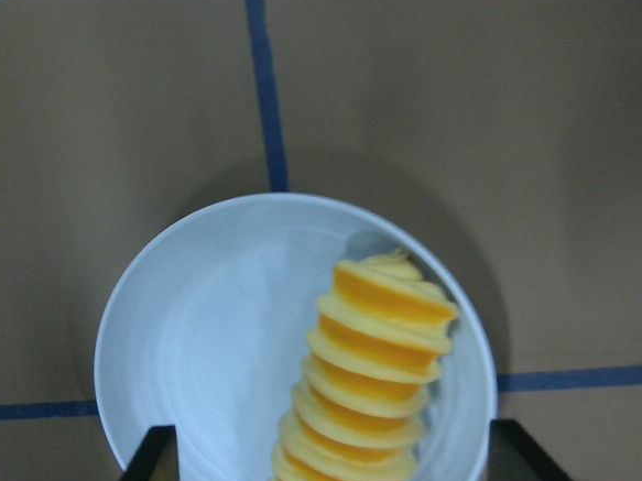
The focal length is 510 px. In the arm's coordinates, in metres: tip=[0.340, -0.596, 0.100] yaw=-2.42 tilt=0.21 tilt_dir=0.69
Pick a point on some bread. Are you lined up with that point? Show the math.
Bread: at (366, 382)
Going straight down, the gripper lands at: (350, 368)
Error right in the image ≈ 0.007 m
Error up in the image ≈ -0.007 m
Image right, in the arm's axes = (cos(yaw), sin(yaw)) = (cos(-2.42), sin(-2.42)) = (-0.751, -0.661)
Image up, in the arm's axes = (-sin(yaw), cos(yaw)) = (0.661, -0.751)
Move = error right × image right + error up × image up = 0.007 × (-0.751, -0.661) + (-0.007) × (0.661, -0.751) = (-0.010, 0.001) m
Goal = tip + move = (0.340, -0.596) + (-0.010, 0.001) = (0.330, -0.595) m
Length of the move = √((-0.010)² + 0.001²) = 0.010 m
Lined up (within 0.02 m)? 0.010 < 0.02, so yes
